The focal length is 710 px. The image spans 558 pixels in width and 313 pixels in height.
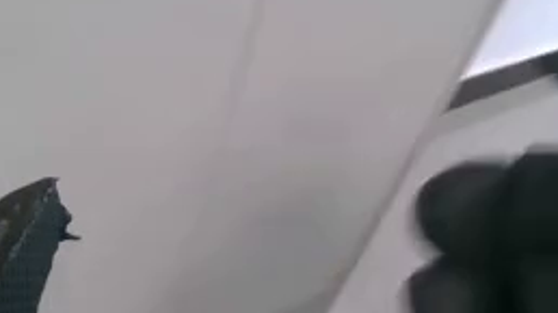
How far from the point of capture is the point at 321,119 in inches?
18.42

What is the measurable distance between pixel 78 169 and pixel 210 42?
0.089 meters

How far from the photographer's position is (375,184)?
0.589 meters

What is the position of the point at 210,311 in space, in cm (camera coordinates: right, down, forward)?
(-4.9, 11.1, 49.9)

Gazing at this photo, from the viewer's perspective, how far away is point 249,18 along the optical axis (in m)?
0.369

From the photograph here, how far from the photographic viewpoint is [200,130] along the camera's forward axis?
38.5 cm

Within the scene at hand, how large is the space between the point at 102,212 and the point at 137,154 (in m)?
0.035

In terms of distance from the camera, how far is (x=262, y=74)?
399 millimetres

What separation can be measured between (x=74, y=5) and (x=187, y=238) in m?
0.177

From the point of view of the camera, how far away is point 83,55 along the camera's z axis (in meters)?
0.303

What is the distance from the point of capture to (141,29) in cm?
32.0

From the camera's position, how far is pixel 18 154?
30.4 centimetres

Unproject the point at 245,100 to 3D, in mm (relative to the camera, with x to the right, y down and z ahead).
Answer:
(-19, -30, 399)

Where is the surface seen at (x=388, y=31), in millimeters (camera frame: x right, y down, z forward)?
(70, -80, 475)

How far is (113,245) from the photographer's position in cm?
37.9

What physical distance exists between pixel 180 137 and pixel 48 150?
0.079 meters
